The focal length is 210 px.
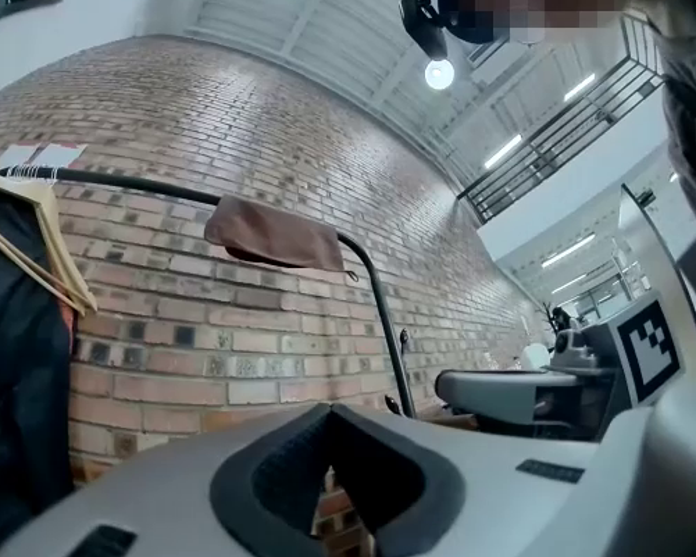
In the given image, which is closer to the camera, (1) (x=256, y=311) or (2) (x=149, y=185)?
(2) (x=149, y=185)

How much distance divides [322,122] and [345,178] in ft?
2.763

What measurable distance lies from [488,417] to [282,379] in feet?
1.517

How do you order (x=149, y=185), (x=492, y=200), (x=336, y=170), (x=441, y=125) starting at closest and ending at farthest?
(x=149, y=185)
(x=336, y=170)
(x=492, y=200)
(x=441, y=125)

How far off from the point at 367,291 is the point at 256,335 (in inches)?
18.17

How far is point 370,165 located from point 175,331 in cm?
168.4

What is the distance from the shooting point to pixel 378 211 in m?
1.224

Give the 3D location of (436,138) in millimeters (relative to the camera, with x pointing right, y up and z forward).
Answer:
(2093, 3276, 4287)

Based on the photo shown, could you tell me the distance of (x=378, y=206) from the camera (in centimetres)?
126.3

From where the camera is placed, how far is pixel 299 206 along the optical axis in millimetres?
824

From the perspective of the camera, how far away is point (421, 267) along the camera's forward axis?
1.207 m

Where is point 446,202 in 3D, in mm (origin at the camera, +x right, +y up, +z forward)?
(1386, 1081, 2768)

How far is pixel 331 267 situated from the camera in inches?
17.15

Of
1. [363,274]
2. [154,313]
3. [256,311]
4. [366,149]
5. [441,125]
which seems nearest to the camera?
[154,313]

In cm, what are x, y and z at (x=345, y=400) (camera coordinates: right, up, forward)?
(-0.4, -34.2, 52.9)

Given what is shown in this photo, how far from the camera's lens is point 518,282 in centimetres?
429.1

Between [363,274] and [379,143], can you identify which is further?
[379,143]

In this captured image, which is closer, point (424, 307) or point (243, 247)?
point (243, 247)

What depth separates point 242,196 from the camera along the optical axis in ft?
2.194

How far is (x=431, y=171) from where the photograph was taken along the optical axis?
3442mm

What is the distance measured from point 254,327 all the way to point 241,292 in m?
0.102

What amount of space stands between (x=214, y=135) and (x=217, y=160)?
212 millimetres

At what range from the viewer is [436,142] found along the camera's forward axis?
14.352ft
